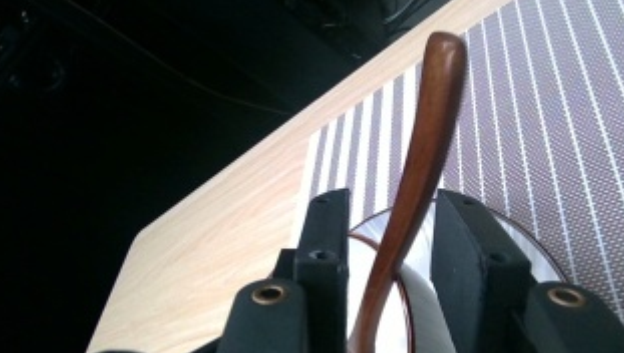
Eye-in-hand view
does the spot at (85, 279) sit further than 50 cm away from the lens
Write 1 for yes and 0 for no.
1
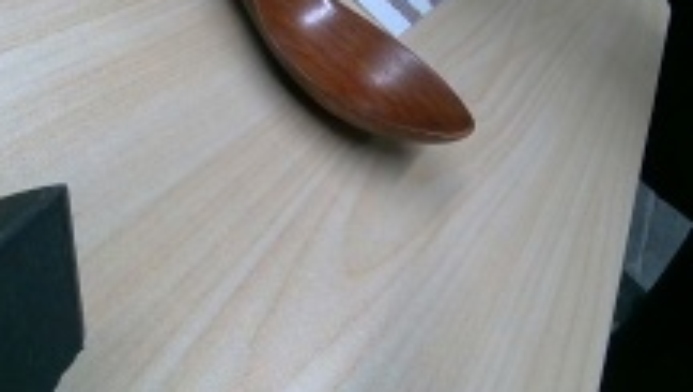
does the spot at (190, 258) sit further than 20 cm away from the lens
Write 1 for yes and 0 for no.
0
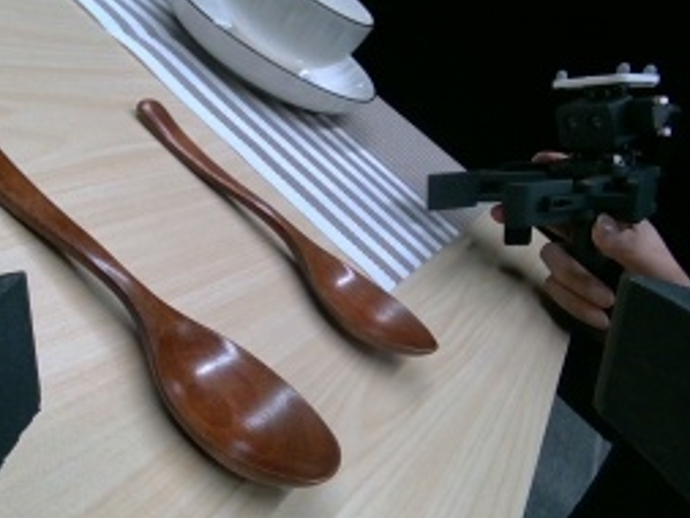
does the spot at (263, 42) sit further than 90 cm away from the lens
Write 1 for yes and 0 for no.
0
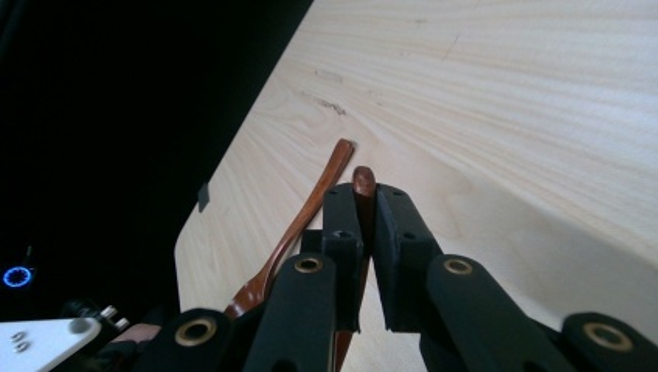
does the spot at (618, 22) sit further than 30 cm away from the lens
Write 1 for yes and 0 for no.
0
